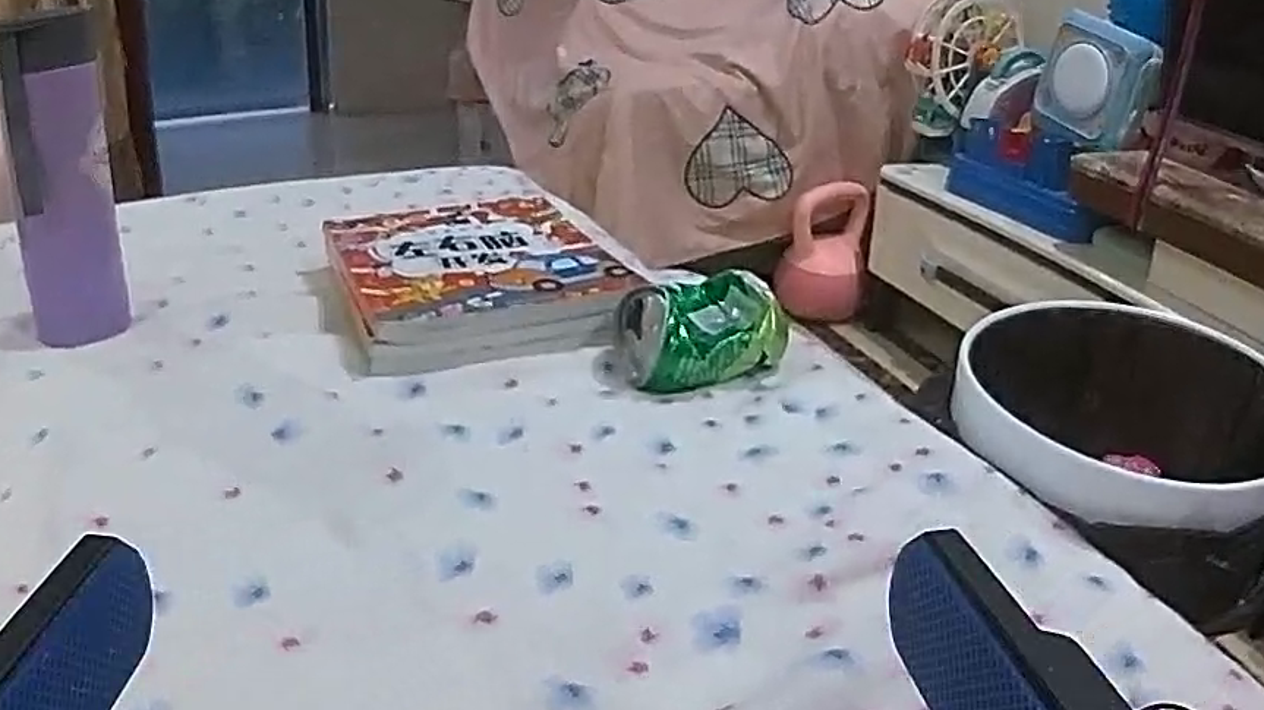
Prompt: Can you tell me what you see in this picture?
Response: A surface covered with a white floral cloth holds a purple bottle, colourful books and a green can, with a bin, a pink kettlebell, toys and a pink drape beyond it.

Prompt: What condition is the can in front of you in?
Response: crushed, lying on its side

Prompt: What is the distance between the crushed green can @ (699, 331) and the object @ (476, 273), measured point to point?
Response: 14 cm

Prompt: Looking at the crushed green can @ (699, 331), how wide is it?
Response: 9 cm

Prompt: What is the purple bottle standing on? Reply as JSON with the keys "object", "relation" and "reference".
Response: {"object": "purple bottle", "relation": "on", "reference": "white floral cloth"}

